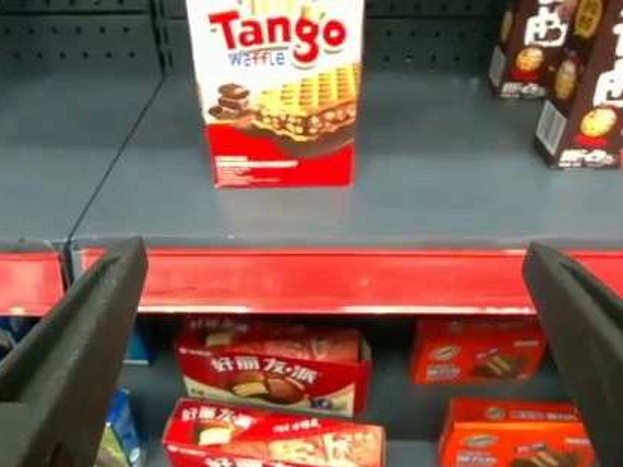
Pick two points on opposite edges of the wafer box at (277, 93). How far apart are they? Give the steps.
Physical size ≈ 9.9 cm
Opposite edges: (198, 93), (359, 93)
Size in the image = 359 − 198 = 161 px
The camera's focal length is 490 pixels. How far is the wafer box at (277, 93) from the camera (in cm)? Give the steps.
Depth = focal length × physical size ÷ size in the image = 490 × 9.9 ÷ 161 = 30.1 cm
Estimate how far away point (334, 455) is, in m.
0.505
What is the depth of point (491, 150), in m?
0.376
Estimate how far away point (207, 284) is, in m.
0.298
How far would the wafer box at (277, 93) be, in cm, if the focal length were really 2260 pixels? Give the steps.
Depth = focal length × physical size ÷ size in the image = 2260 × 9.9 ÷ 161 = 139.0 cm
